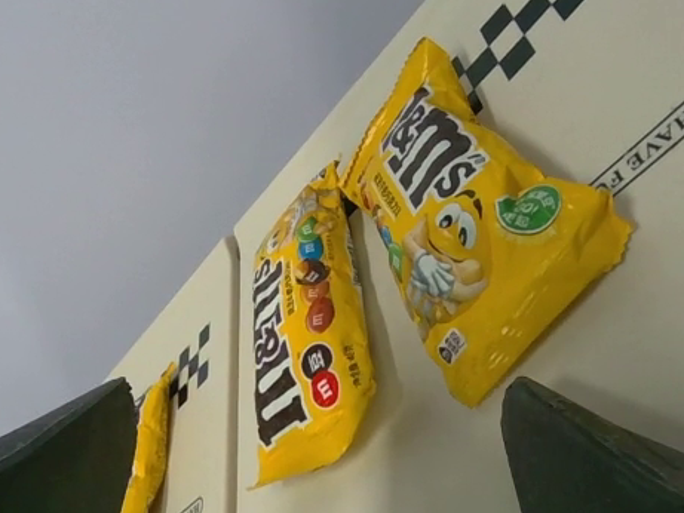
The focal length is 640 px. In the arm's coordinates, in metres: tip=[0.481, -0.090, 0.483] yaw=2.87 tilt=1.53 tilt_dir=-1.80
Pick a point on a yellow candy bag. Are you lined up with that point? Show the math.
Yellow candy bag: pixel (502, 235)
Spot straight below the gripper: (459, 444)
Offset right in the image ≈ 0.038 m
Offset up in the image ≈ 0.039 m
Image right, in the arm's axes = (cos(yaw), sin(yaw)) = (cos(2.87), sin(2.87)) = (-0.963, 0.268)
Image up, in the arm's axes = (-sin(yaw), cos(yaw)) = (-0.268, -0.963)
Move = offset right × image right + offset up × image up = 0.038 × (-0.963, 0.268) + 0.039 × (-0.268, -0.963) = (-0.047, -0.027) m
New position = tip + move = (0.481, -0.090) + (-0.047, -0.027) = (0.434, -0.117) m
Distance to move = √((-0.047)² + (-0.027)²) = 0.054 m
Lined up (within 0.02 m)? 0.054 ≥ 0.02, so no
